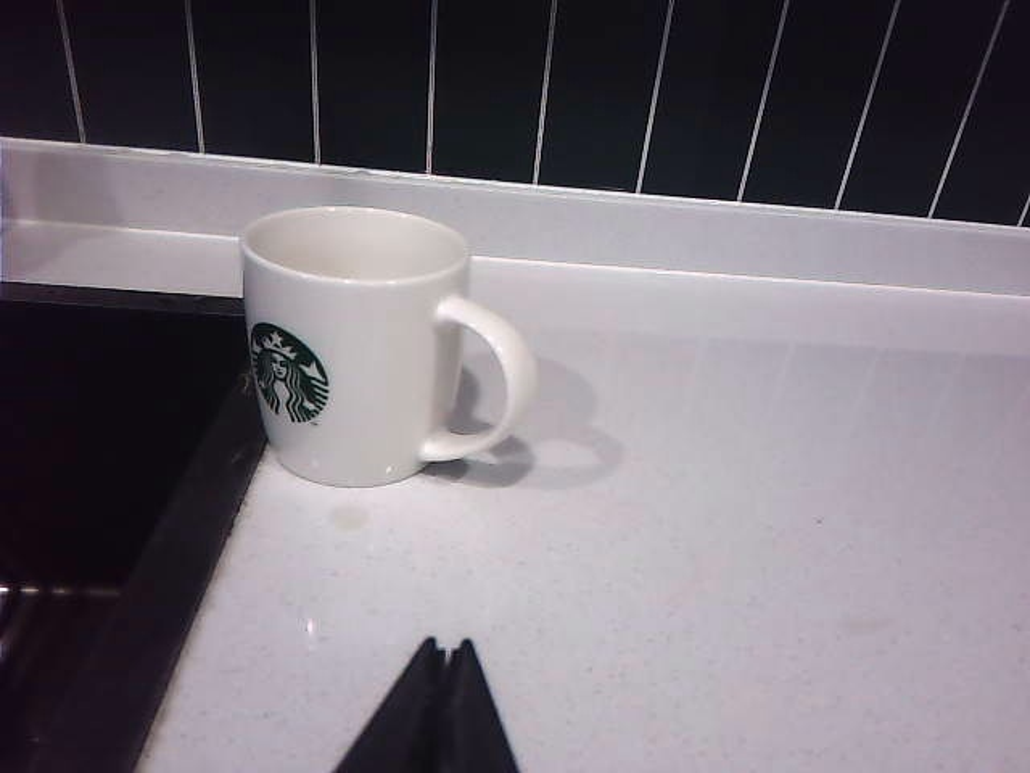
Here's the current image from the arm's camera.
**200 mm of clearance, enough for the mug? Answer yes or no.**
yes

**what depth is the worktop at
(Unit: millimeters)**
293 mm

